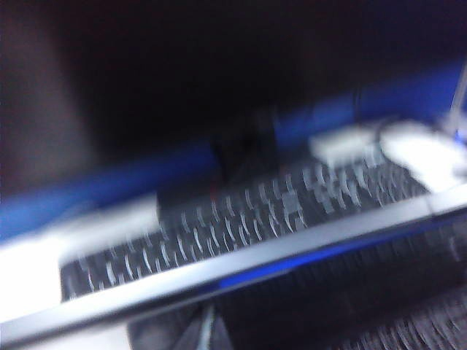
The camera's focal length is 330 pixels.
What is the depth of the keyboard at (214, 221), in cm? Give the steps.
Physical size ≈ 43.4 cm
Edges: (60, 268), (400, 166)
Apparent size = √((400 - 60)² + (268 - 166)²) = 355 px
Depth = focal length · physical size / apparent size = 330 · 43.4 / 355 = 40.3 cm
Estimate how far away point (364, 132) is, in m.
0.585
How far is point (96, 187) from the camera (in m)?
0.464
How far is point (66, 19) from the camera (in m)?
0.238
